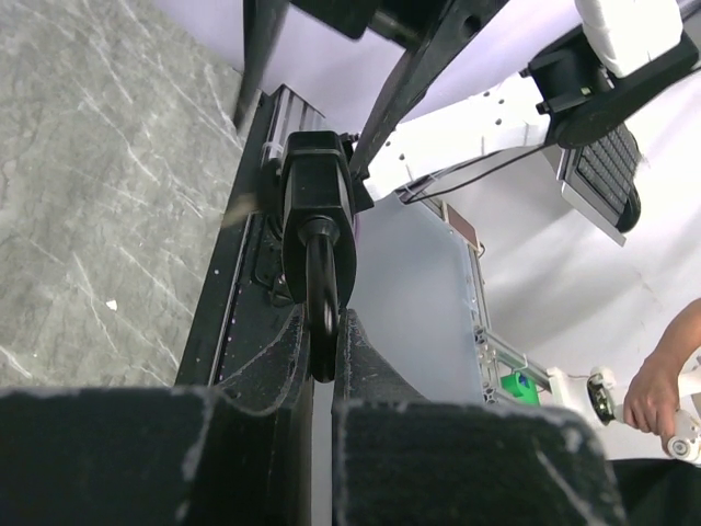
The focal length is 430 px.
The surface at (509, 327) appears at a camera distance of 148.8 centimeters.
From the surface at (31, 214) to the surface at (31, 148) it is 6.7 centimeters.
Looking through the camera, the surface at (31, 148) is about 37.3 centimeters away.
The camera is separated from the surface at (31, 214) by 35.0 centimeters.
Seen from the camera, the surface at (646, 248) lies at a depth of 116.8 centimeters.
